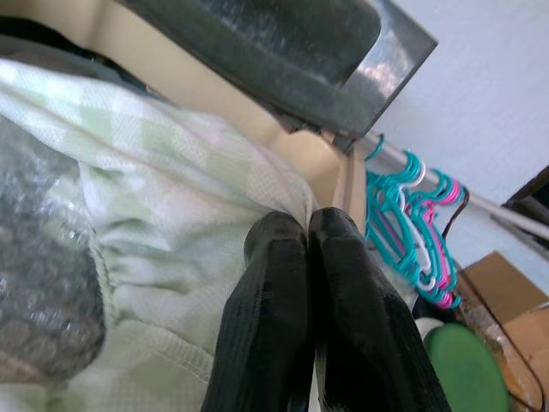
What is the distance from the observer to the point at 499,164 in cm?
64.1

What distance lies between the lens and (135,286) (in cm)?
12.0

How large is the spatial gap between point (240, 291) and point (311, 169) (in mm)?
355

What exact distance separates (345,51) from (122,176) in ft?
1.05

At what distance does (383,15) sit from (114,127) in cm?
31.8

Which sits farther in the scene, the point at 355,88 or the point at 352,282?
the point at 355,88

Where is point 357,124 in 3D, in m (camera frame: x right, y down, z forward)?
(0.097, -0.092, 0.413)

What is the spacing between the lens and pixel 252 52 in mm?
413

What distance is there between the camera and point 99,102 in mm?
106

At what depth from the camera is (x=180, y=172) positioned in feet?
0.35

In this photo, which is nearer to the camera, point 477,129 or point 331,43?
point 331,43

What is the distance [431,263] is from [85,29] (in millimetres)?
502

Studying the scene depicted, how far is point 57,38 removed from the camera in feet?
1.40

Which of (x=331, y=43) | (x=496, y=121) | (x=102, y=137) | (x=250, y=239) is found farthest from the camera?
(x=496, y=121)

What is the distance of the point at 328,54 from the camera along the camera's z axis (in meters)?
0.38

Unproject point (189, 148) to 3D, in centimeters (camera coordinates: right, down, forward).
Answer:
(-2.5, -1.5, 10.0)

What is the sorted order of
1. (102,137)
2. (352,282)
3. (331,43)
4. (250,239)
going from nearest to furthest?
(352,282), (250,239), (102,137), (331,43)

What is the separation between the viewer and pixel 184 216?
10.9 cm

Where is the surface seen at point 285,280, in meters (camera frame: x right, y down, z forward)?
(0.002, 0.014, 0.064)

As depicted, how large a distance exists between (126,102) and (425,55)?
338mm

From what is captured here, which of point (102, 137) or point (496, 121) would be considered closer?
point (102, 137)

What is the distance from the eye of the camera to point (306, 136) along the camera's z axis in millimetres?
406
